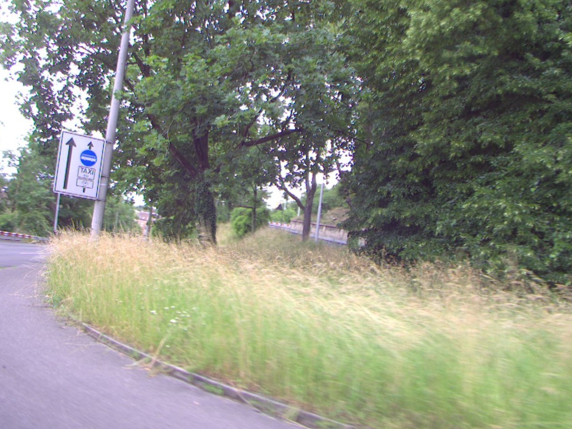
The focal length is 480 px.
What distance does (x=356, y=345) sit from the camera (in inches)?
202

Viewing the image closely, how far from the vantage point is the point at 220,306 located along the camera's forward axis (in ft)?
16.8

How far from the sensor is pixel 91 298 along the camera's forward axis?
671 centimetres

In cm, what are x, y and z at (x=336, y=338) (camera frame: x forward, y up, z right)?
(449, -112, 47)

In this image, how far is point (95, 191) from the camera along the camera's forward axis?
1405 centimetres

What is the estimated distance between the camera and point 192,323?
17.9 ft

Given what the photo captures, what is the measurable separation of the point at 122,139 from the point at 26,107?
4.09 meters

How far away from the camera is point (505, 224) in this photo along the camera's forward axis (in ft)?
34.1

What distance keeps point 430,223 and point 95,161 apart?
32.1 feet

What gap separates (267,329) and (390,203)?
33.0ft

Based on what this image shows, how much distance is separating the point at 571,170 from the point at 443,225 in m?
3.25

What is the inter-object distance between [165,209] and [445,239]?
45.8ft

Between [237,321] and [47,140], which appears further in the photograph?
[47,140]

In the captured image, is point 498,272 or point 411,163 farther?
point 411,163

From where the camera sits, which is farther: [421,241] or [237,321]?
[421,241]

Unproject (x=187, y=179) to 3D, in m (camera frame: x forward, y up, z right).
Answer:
(23.69, 1.63, -4.92)

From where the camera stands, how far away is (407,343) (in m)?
4.79

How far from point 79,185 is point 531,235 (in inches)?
461

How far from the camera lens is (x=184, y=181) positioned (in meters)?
23.7

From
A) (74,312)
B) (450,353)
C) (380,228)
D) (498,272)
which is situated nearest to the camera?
(450,353)

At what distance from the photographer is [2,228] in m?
48.6

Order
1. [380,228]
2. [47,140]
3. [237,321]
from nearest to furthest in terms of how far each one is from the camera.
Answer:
1. [237,321]
2. [380,228]
3. [47,140]

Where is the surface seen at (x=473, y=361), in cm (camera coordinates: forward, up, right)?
(379, -111, 146)
